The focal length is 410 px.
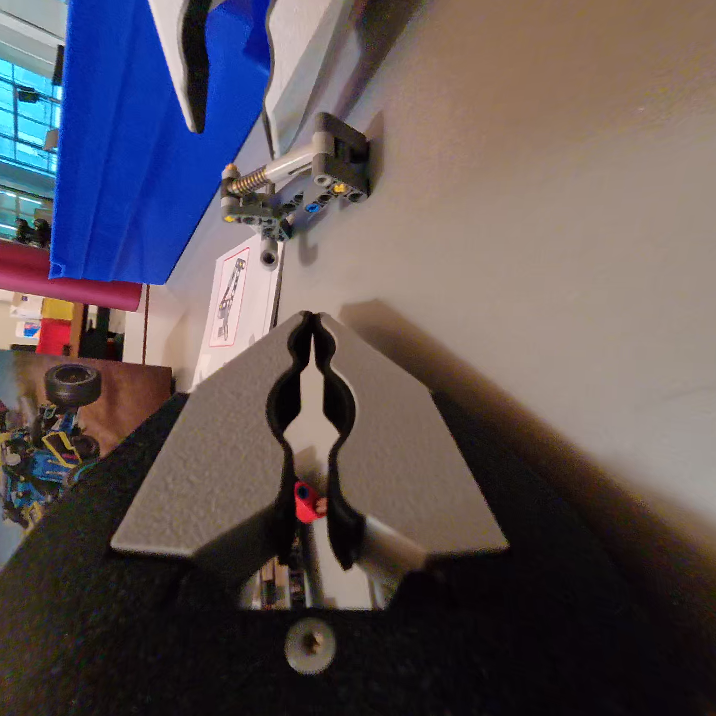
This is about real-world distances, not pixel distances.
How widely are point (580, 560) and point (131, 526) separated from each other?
0.232ft

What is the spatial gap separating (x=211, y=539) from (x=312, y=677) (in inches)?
1.00

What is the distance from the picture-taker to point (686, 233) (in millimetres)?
80

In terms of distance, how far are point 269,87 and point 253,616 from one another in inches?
6.53

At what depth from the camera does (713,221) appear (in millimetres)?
77

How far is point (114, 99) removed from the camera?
21.8cm

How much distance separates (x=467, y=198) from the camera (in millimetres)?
118

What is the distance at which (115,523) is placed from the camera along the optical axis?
0.064 m

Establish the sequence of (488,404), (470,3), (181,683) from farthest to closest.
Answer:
(470,3) > (488,404) > (181,683)

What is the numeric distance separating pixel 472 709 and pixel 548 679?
10 mm

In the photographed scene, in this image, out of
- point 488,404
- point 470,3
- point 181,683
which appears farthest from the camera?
point 470,3

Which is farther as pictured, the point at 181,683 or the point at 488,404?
the point at 488,404

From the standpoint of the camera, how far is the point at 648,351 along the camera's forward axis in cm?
8.1

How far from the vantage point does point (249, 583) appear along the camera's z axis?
14.6 centimetres

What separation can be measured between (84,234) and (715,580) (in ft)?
1.304

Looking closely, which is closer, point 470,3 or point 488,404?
point 488,404

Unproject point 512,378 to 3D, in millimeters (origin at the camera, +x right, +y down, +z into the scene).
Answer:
(34, 5, 101)

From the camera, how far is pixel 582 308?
0.298 ft

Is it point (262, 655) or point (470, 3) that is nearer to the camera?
point (262, 655)

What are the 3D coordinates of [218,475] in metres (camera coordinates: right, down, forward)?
(-0.027, 0.022, 0.074)

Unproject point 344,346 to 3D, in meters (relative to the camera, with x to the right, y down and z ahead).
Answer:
(-0.005, -0.003, 0.115)

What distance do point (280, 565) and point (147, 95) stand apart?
0.251 metres

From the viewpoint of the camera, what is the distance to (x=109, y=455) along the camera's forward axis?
76mm
